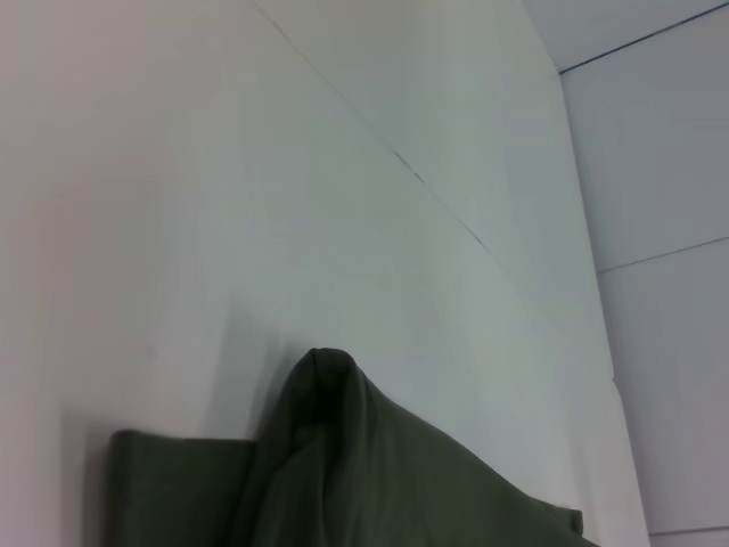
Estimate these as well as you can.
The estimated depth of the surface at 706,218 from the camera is 100.4 centimetres.
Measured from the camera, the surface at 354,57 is 50.7 centimetres away.
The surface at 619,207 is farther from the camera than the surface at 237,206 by 74.8 centimetres.
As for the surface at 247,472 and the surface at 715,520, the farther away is the surface at 715,520.
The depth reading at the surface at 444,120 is 64.5 centimetres.
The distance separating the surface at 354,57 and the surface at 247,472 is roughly 33.1 centimetres.
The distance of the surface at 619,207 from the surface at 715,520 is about 46.5 centimetres.
